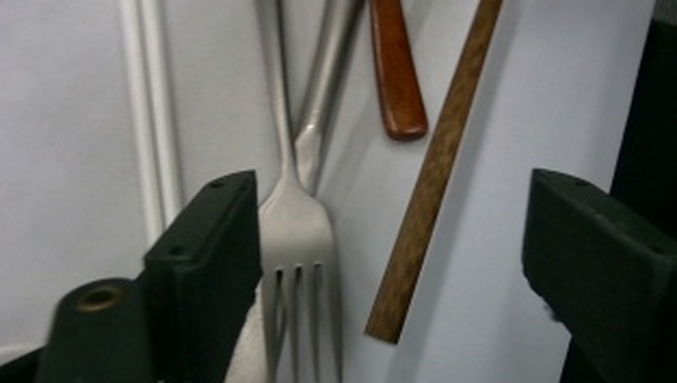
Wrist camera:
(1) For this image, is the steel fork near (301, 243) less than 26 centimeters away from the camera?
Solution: yes
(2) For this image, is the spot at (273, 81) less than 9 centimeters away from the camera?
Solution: no
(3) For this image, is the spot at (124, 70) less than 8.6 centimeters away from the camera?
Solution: no
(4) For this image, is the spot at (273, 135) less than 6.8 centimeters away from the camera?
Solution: no
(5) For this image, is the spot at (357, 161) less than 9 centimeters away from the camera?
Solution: no
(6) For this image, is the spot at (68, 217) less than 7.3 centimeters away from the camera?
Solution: no
